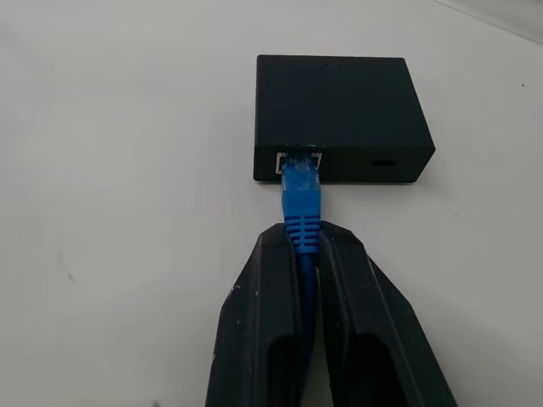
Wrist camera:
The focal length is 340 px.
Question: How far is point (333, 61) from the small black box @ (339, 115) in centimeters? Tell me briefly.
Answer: ~2.5 centimetres

